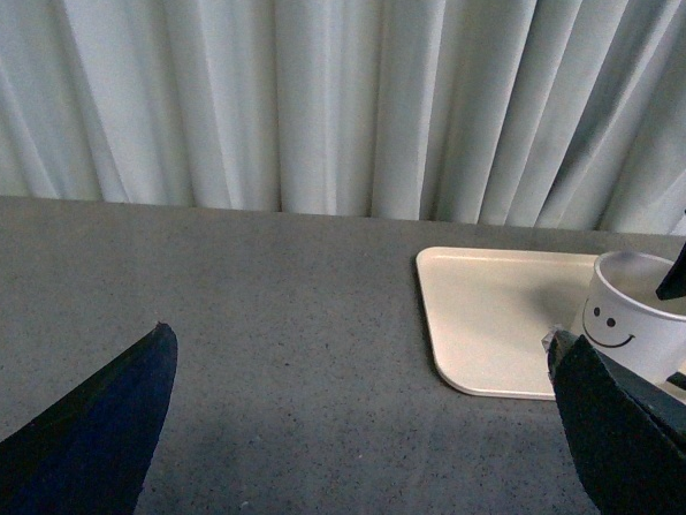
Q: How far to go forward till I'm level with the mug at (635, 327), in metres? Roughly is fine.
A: Close to 0.19 metres.
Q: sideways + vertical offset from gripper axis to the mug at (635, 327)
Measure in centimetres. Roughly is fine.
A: The gripper should go 24 centimetres to the right and 16 centimetres down.
